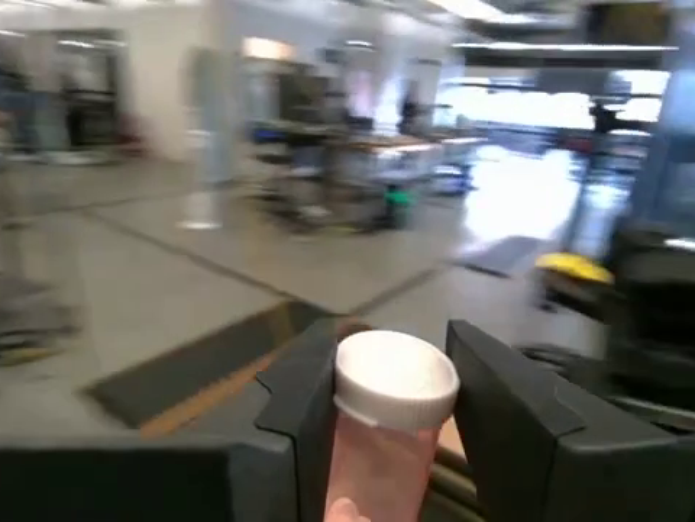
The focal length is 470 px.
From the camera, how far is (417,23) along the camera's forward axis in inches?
215.24

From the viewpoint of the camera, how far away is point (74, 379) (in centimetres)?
220.5

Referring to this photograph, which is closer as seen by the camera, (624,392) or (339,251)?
(624,392)

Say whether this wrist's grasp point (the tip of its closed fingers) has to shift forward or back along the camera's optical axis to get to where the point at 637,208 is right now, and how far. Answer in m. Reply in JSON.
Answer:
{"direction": "forward", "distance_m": 0.756}

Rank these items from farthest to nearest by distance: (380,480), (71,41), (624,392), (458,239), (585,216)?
(71,41), (458,239), (585,216), (624,392), (380,480)

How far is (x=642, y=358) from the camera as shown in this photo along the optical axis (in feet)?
0.873

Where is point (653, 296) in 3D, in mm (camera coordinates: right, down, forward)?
(172, 20, 260)

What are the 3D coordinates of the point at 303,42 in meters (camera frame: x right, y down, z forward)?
(-0.528, -2.623, 5.661)

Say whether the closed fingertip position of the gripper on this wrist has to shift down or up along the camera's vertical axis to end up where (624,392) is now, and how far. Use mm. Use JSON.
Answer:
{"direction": "down", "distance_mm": 57}

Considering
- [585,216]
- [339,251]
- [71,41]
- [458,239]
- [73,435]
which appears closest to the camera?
[585,216]

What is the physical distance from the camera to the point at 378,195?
15.966 ft

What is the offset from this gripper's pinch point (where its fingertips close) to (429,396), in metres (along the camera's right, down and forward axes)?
(0.004, 0.005, -0.022)

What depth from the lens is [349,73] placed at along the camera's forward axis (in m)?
5.386

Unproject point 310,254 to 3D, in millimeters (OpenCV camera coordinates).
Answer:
(-317, -56, 4082)

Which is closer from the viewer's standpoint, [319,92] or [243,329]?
[243,329]

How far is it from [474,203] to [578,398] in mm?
6120

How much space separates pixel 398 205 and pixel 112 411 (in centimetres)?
346.6

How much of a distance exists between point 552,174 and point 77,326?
5.057 meters

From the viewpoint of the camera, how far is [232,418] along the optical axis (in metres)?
0.064

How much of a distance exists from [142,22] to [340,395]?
6.589 metres

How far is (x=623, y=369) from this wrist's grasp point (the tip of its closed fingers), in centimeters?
22.5

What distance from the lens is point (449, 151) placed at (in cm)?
571.8

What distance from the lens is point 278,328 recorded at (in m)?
2.799

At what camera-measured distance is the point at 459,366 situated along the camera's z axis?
0.095 metres

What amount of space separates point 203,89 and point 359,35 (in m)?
1.928

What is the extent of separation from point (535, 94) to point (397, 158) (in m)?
1.818
